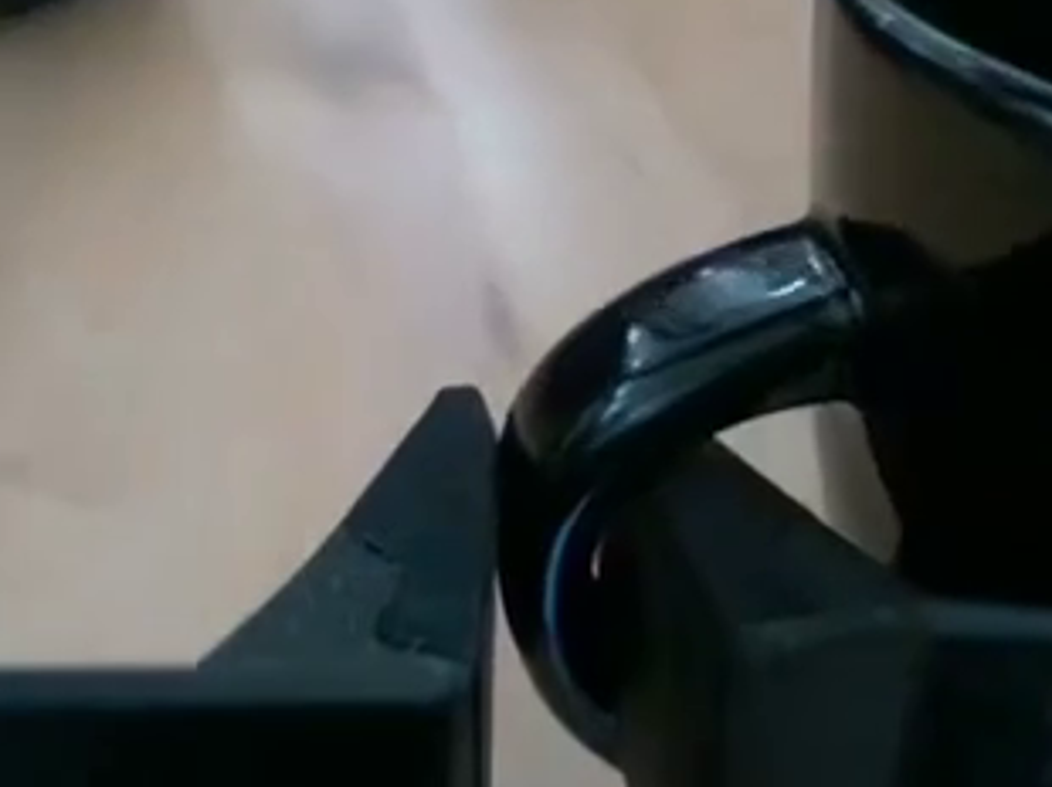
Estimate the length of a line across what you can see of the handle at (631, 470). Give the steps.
Real span ≈ 4.3 cm
Endpoints: (520, 642), (792, 224)
Span in pixels = √((792 - 520)² + (642 - 224)²) = 499 px
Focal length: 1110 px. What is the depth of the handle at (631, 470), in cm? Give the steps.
Depth = focal length × real span / span in pixels = 1110 × 4.3 / 499 = 9.6 cm
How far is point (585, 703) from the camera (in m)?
0.086
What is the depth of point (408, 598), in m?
0.066
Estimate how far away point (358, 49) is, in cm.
27.7
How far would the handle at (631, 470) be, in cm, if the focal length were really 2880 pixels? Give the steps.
Depth = focal length × real span / span in pixels = 2880 × 4.3 / 499 = 24.8 cm
